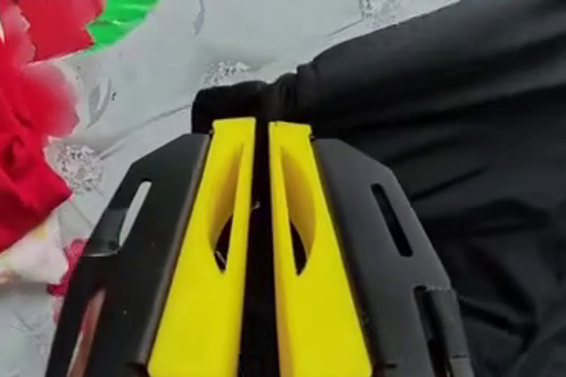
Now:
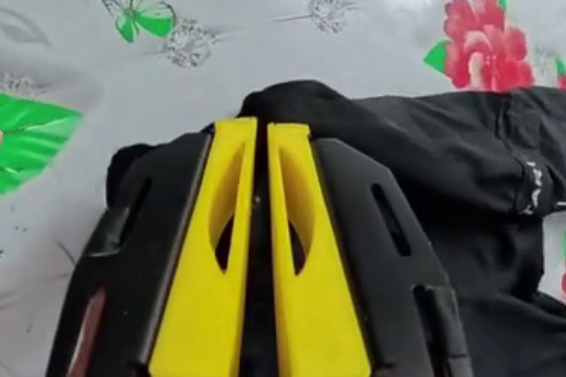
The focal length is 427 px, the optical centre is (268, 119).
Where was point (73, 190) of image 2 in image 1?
[173, 31]
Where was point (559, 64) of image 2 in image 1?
out of view
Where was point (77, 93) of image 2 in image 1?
out of view
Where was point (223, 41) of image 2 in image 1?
out of view
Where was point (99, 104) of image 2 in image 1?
out of view
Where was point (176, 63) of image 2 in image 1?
out of view
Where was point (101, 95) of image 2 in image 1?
out of view
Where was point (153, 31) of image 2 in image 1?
out of view
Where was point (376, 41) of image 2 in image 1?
out of view
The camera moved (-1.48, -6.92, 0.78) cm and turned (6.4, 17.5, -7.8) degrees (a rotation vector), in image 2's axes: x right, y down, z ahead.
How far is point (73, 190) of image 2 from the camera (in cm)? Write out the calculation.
Same point in image 1: (173, 31)
Lens distortion: too large to triangulate
Depth by eye ≈ 19.7 cm
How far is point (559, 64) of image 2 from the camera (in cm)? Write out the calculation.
Same point in image 1: out of view, so can't triangulate
Depth by eye ≈ 36.8 cm
